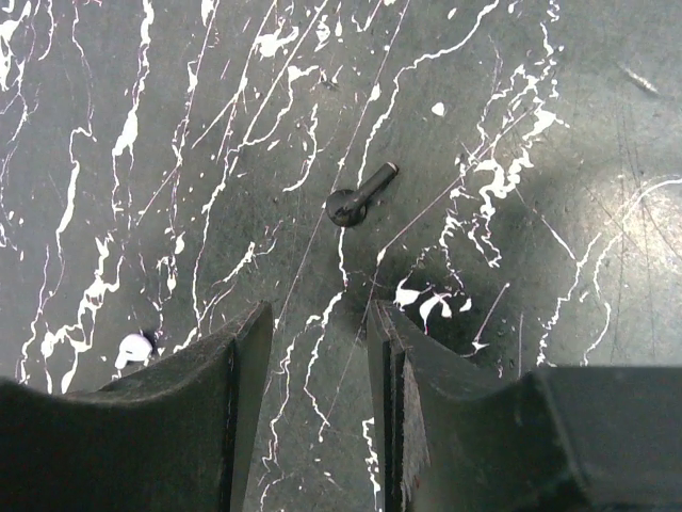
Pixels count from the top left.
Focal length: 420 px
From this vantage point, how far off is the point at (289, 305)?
19.7cm
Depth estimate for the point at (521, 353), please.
15.7cm
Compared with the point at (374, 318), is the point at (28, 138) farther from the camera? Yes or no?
yes
